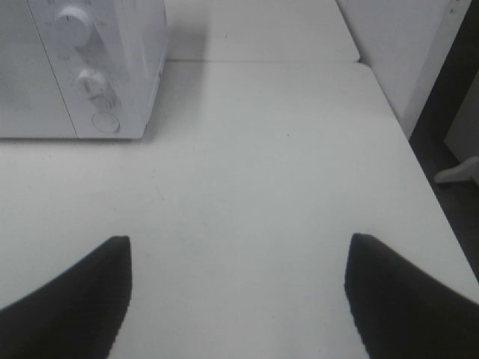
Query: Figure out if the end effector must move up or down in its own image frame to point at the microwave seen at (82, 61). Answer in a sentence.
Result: To face the microwave seen at (82, 61) head-on, the arm should shift in its camera frame up.
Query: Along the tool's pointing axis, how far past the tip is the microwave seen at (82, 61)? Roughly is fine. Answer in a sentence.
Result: Only counting the approach direction, the microwave seen at (82, 61) is forward of the fingertip plane by 15 inches.
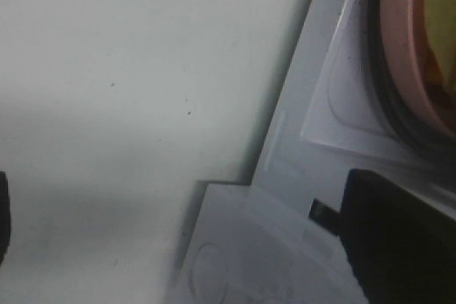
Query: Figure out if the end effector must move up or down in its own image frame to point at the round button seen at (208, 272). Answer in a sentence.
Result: To face the round button seen at (208, 272) head-on, the arm should shift in its camera frame down.
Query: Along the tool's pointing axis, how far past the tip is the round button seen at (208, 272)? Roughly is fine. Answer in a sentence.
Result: Only counting the approach direction, the round button seen at (208, 272) is forward of the fingertip plane by 4 inches.
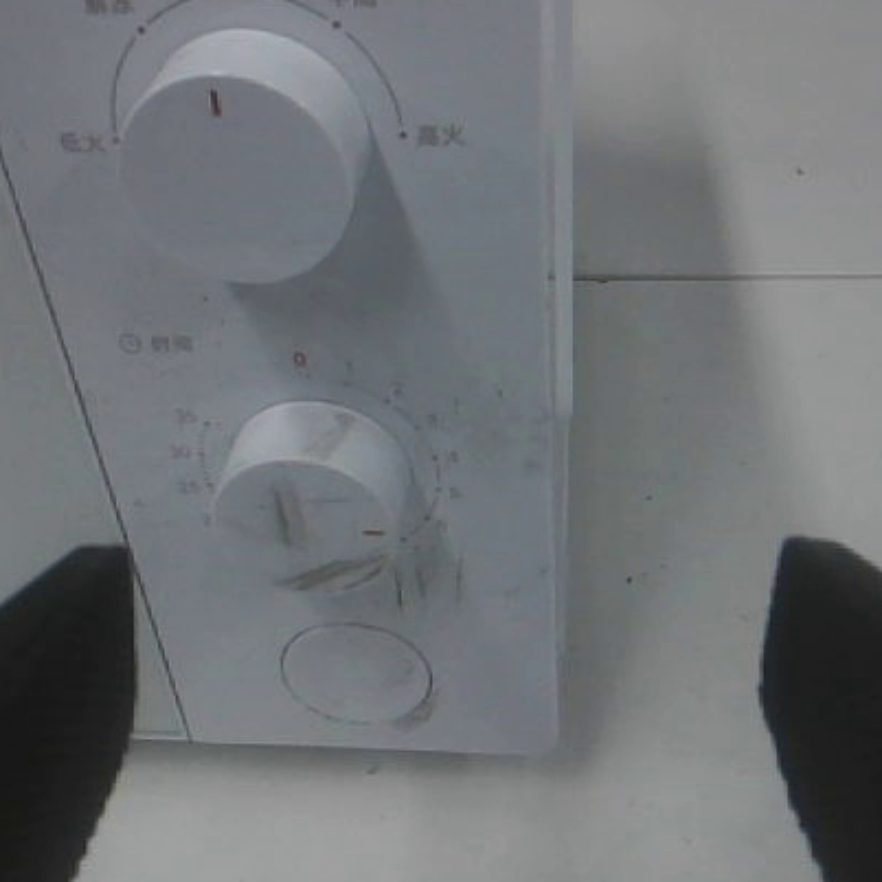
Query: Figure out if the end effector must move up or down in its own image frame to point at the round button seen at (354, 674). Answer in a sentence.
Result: To face the round button seen at (354, 674) head-on, the arm should shift in its camera frame down.
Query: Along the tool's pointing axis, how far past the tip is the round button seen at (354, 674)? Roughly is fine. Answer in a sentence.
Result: Only counting the approach direction, the round button seen at (354, 674) is forward of the fingertip plane by 4 inches.
